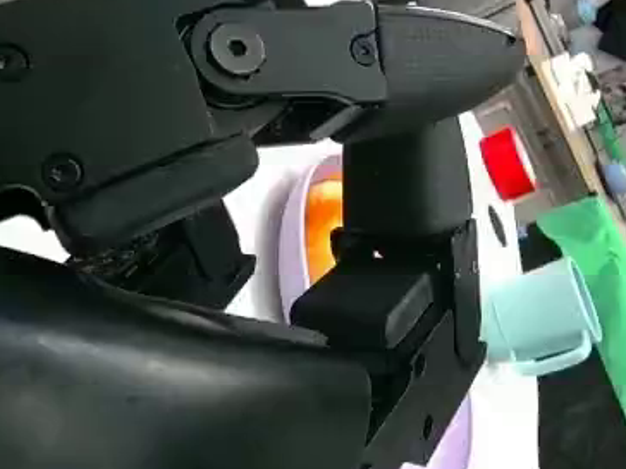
[request] Verify: the spot at pixel column 619, row 52 has smaller depth from the camera than the spot at pixel column 532, row 129.
[reply] no
[request] Guess how far the spot at pixel column 561, row 462 is from the lens. Tell me briefly.
[reply] Roughly 89.1 centimeters.
[request] Tell me the distance between the camera and the spot at pixel column 114, row 110. Tell me briefly.
[reply] Close to 7.0 centimeters.
[request] Looking at this photo, what's the depth of the spot at pixel column 525, row 100? Tell me briefly.
[reply] Approximately 213.6 centimeters.
